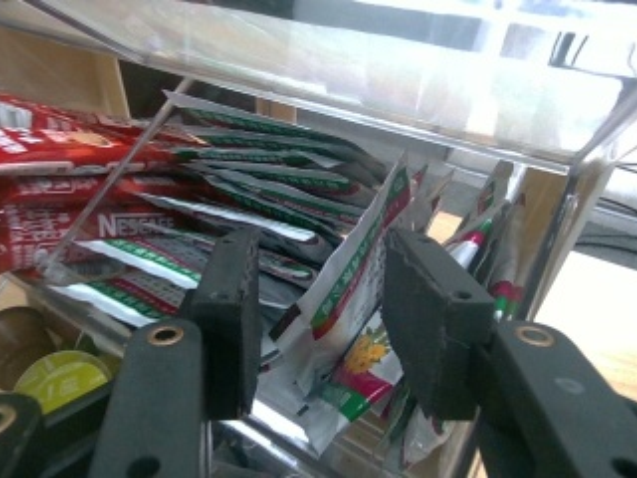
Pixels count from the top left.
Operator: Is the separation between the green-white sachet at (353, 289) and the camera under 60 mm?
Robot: No.
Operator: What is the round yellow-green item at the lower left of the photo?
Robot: It looks like a small capsule or pod with a yellow-green lid.
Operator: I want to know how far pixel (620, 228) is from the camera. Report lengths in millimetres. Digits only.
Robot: 1584
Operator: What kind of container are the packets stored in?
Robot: They are in a clear, see-through plastic holder.
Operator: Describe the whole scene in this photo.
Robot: Two dark gripper fingers reach toward a clear organizer filled with thin packets. Red packets are stacked on the left, while silver, green and red ones fill the middle and right. Light wood surfaces show in the background.
